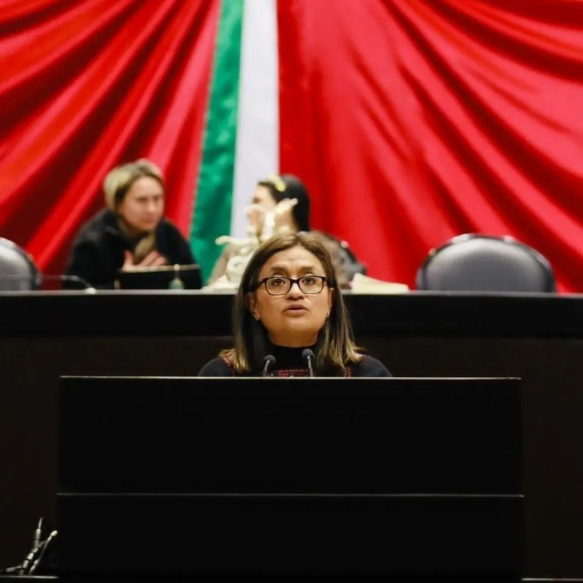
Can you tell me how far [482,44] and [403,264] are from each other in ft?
3.03

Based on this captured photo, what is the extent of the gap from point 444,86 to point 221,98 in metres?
0.90

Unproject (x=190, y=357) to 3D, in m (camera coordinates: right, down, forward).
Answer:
(-0.21, 0.14, 4.87)

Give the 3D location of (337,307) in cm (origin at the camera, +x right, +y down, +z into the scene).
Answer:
(8, 3, 420)

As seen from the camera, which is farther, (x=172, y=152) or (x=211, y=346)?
(x=172, y=152)

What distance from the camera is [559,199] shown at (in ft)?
29.8

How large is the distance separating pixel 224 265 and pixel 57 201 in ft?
6.17

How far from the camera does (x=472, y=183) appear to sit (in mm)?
9070

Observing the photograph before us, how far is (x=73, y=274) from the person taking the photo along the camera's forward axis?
23.8 feet

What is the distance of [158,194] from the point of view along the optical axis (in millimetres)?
7516

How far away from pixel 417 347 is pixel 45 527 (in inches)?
34.3

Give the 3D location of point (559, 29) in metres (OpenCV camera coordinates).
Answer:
(1.06, -1.03, 9.13)

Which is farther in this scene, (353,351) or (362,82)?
(362,82)

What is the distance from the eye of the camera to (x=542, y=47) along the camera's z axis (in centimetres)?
911

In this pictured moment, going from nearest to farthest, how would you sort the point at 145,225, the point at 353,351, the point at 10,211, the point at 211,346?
the point at 353,351, the point at 211,346, the point at 145,225, the point at 10,211

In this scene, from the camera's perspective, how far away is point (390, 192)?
9.11 meters

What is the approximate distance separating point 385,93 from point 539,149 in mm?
646

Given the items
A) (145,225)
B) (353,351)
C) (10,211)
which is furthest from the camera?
(10,211)

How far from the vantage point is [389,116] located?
912 cm

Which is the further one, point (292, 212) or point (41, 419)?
point (292, 212)

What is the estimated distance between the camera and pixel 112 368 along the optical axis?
4805 mm

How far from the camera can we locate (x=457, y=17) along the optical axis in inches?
358

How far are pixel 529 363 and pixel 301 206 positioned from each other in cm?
291
